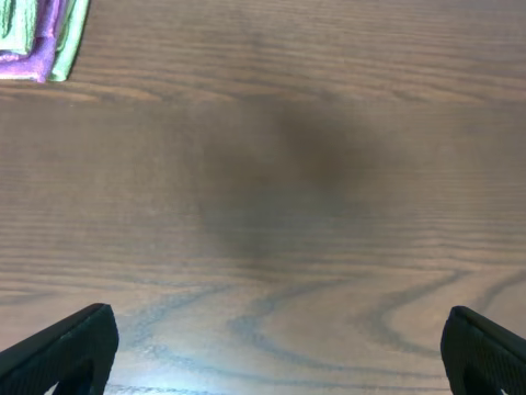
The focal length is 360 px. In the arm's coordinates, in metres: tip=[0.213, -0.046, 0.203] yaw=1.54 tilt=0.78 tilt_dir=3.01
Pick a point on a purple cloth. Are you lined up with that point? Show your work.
Purple cloth: pixel (9, 65)
Spot straight below the gripper: (247, 318)
Gap right in the picture ≈ -0.222 m
Gap up in the picture ≈ 0.210 m
Picture right, in the arm's axes = (cos(yaw), sin(yaw)) = (cos(1.54), sin(1.54)) = (0.031, 1.000)
Picture up, in the arm's axes = (-sin(yaw), cos(yaw)) = (-1.000, 0.031)
Move = gap right · picture right + gap up · picture up = -0.222 · (0.031, 1.000) + 0.210 · (-1.000, 0.031) = (-0.217, -0.215) m
New position = tip + move = (0.213, -0.046) + (-0.217, -0.215) = (-0.004, -0.261) m
Distance to move = √((-0.217)² + (-0.215)²) = 0.305 m
Lined up (within 0.02 m)? 0.305 ≥ 0.02, so no
